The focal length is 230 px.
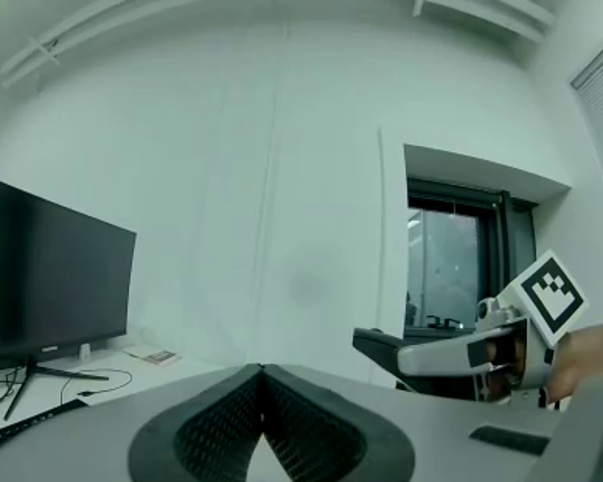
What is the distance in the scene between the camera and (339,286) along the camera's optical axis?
89.6 cm

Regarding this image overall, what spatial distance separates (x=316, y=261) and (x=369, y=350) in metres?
0.709

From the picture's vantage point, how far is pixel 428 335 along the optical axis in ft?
3.719

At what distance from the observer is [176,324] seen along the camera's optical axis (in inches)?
33.66

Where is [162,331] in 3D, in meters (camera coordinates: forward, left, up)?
(0.842, 0.583, -0.391)

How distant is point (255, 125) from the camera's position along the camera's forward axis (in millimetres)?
1075

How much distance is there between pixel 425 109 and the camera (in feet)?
3.570

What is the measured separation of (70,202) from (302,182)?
1364mm

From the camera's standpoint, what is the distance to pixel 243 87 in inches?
44.90

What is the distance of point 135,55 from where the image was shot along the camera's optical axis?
1291 millimetres

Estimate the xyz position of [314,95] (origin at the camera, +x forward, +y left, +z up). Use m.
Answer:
(1.112, -0.087, 0.741)

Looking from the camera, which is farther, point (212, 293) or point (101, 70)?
point (101, 70)

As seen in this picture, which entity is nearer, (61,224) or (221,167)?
(61,224)

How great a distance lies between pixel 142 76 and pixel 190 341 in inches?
68.80

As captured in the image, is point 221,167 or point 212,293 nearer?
point 212,293

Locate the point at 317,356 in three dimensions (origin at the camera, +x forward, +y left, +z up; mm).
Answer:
(834, -71, -435)

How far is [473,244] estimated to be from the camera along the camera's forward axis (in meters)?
1.286

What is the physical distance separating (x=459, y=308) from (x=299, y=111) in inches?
53.32

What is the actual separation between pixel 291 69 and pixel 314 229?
0.946 metres

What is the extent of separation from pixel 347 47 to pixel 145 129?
129.8 cm

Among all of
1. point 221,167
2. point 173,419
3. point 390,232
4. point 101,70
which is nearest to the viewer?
point 173,419

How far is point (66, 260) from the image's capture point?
39.2cm

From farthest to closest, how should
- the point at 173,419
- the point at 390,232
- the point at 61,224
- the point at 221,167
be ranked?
1. the point at 221,167
2. the point at 390,232
3. the point at 61,224
4. the point at 173,419
